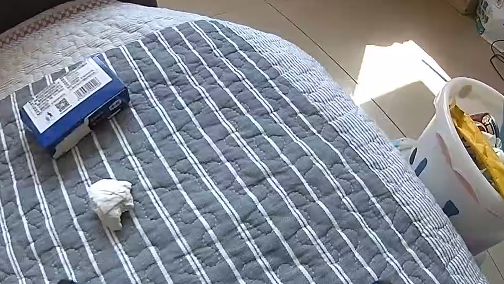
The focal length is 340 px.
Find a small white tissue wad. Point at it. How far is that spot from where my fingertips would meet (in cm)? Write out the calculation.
Where the fingertips would meet: pixel (222, 276), depth ≈ 13.1 cm
Small white tissue wad: pixel (111, 201), depth ≈ 23.2 cm
Ahead = object depth - fingertip depth = 23.2 - 13.1 = 10.1 cm
Right of the fingertips ≈ -8.0 cm
Down from the fingertips ≈ -2.6 cm
Distance = √(ahead² + right² + down²) = √(10.1² + (-8.0)² + (-2.6)²) = 13.1 cm
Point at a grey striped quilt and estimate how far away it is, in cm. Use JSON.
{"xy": [215, 260], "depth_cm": 23.3}
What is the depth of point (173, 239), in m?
0.239
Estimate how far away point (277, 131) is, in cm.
28.6
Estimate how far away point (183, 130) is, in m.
0.288
